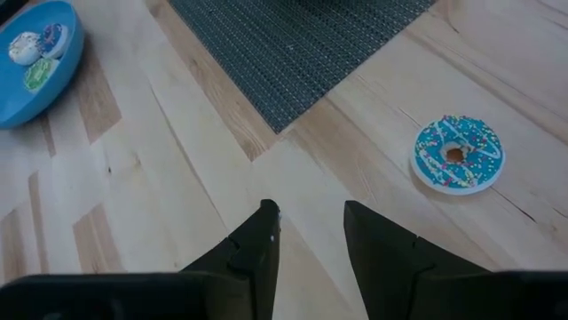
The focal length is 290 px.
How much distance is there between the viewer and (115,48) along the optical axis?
35.4 centimetres

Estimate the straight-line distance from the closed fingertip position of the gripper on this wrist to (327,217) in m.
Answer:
0.087

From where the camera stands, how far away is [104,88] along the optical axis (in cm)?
33.2

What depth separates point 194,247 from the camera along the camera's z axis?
21.8 centimetres

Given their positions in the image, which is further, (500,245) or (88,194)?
(88,194)

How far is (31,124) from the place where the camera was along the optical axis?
35.8cm

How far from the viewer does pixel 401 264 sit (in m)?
0.064

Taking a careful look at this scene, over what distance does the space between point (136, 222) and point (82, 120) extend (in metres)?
0.163

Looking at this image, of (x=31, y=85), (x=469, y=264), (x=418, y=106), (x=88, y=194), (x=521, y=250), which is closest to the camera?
(x=469, y=264)

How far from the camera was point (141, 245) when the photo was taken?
0.771ft

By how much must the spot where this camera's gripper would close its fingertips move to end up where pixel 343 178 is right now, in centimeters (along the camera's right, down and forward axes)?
(2.9, -0.7, 9.0)

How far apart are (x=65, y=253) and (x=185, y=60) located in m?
0.216

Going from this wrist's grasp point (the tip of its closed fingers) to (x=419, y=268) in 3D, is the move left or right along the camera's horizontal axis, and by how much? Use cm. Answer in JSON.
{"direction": "right", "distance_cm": 1.7}

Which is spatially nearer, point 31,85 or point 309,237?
point 309,237

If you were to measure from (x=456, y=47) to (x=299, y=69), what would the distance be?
0.386 ft

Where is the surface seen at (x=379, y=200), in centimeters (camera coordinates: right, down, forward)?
(6.1, 2.5, 18.5)

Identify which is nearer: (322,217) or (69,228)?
(322,217)

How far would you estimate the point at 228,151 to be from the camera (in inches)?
9.43

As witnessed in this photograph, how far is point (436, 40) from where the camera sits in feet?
0.696

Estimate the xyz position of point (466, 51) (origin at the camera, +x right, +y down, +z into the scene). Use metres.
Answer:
(0.128, -0.078, 0.201)

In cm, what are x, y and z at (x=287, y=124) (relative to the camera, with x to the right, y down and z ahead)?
(0.2, -2.9, 22.9)

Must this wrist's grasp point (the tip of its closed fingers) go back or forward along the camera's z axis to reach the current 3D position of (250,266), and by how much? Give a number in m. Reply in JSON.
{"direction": "back", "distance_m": 0.049}

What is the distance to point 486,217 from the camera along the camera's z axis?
0.532 ft

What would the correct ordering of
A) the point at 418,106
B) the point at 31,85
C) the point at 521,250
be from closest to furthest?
the point at 521,250, the point at 418,106, the point at 31,85

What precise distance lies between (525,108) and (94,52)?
0.451 m

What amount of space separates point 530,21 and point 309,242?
0.210 meters
